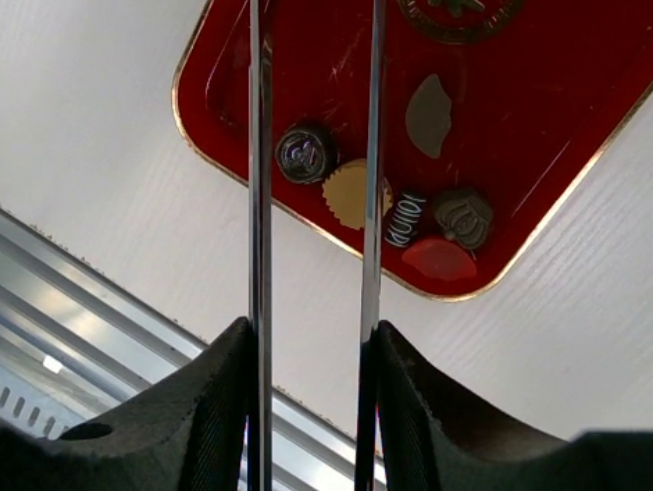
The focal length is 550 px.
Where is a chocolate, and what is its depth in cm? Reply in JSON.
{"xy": [307, 156], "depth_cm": 23.7}
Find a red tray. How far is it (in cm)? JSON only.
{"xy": [588, 17], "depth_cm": 21.3}
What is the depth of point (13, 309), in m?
0.31
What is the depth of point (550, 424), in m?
0.28
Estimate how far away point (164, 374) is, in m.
0.31
